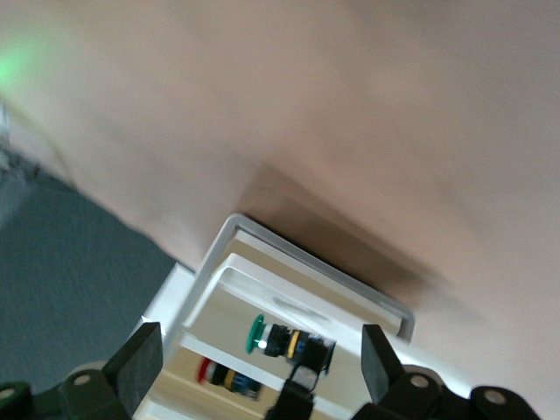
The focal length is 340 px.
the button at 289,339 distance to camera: 0.28 meters
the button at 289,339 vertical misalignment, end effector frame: 0.05 meters down
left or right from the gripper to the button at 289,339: Right
